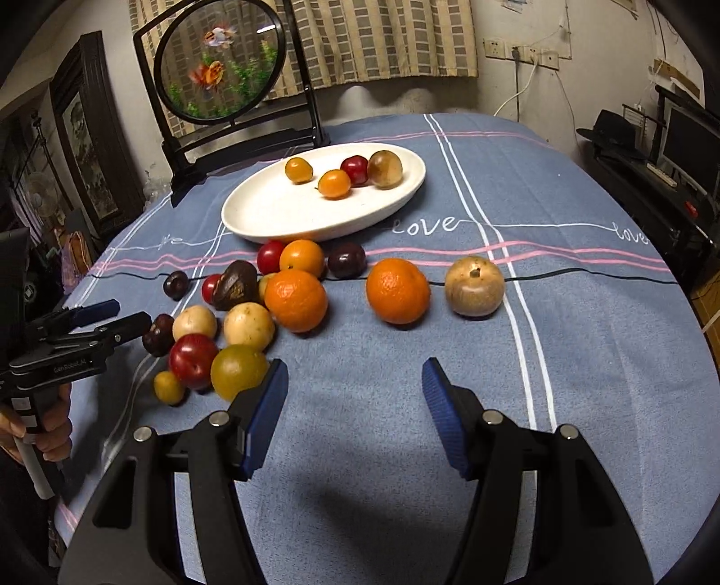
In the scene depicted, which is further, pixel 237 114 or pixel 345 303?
pixel 237 114

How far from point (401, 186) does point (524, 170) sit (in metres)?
0.174

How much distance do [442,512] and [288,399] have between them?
11.1cm

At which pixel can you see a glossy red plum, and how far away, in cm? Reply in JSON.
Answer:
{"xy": [194, 360], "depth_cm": 16.0}

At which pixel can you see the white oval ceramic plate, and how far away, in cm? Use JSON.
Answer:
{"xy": [269, 216], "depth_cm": 32.1}

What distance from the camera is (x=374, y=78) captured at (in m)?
0.767

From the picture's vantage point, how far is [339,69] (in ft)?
2.596

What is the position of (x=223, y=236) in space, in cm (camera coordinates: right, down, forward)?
(-16.6, -7.3, 31.3)

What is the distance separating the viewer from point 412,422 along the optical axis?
13.8 cm

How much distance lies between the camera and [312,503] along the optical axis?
112 mm

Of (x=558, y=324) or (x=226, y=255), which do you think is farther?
(x=226, y=255)

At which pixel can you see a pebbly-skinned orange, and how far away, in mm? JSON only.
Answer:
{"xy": [295, 300], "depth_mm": 174}

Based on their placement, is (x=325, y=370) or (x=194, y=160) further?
(x=194, y=160)

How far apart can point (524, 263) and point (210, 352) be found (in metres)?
0.242

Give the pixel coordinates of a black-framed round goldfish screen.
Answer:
(221, 62)

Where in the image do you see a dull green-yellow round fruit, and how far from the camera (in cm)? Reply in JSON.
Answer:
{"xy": [239, 369], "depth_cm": 14.6}

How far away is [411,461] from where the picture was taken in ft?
0.399

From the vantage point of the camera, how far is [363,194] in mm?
314

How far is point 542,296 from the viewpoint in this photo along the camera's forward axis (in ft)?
0.552

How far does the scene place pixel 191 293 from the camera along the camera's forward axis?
0.259 m

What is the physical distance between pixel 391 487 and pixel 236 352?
0.380 ft

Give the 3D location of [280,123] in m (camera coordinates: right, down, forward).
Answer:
(-0.331, -0.741, 1.002)
